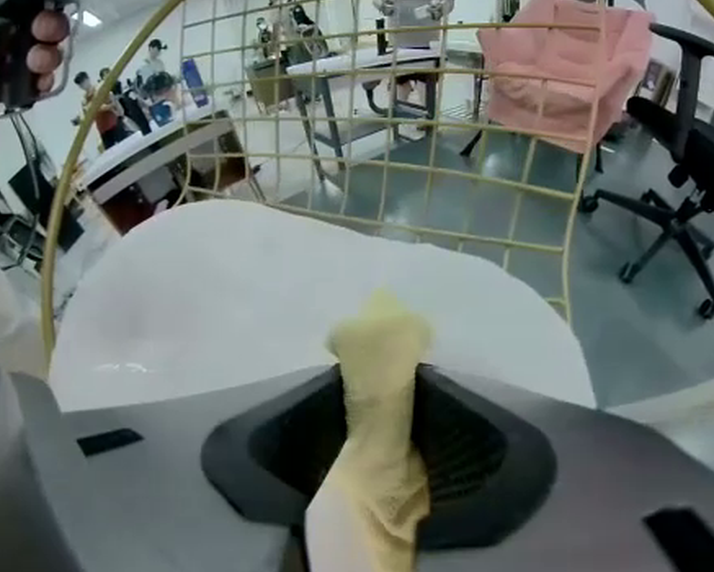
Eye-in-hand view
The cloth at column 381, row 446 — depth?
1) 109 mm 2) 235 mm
1
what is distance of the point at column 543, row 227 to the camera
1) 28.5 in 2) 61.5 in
1
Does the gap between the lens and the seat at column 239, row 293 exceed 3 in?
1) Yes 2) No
1
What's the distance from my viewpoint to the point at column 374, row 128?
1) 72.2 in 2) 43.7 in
2
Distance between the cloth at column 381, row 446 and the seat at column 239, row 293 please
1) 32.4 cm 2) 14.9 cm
2
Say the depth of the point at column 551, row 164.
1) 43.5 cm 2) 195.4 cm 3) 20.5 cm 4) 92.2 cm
4
